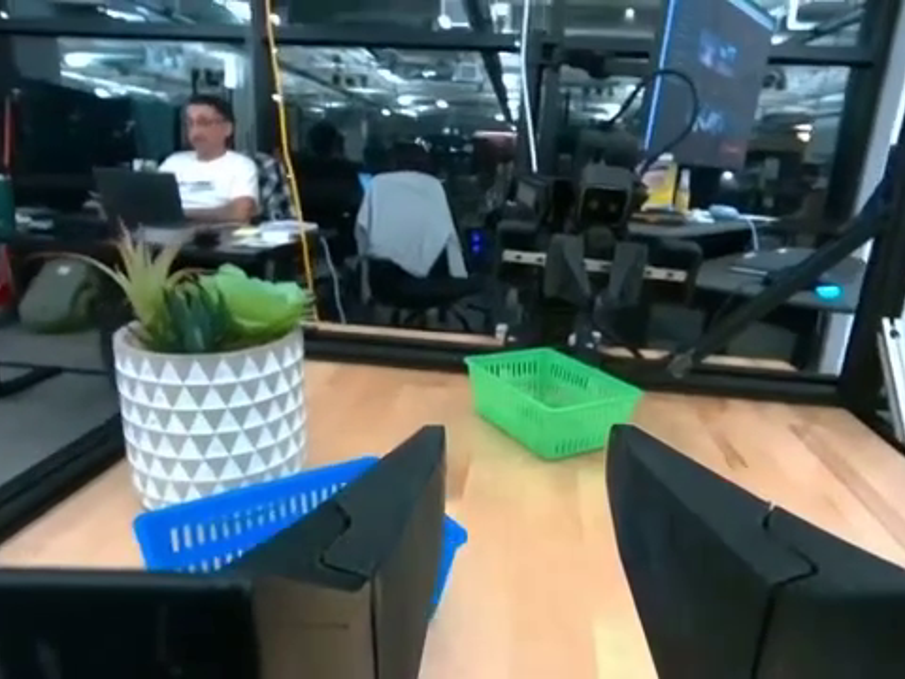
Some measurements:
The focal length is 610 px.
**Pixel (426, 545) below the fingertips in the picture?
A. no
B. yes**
B

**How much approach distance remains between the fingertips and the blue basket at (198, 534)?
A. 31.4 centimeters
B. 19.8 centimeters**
B

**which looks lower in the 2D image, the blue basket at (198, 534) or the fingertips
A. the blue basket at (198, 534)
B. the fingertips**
A

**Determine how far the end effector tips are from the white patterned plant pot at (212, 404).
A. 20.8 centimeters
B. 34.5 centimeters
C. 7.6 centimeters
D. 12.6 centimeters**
B

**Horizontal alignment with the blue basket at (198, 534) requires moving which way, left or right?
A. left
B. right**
A

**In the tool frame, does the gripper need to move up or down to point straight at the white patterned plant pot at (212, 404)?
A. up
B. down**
B

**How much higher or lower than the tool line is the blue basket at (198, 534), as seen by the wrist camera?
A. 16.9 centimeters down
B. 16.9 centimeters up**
A

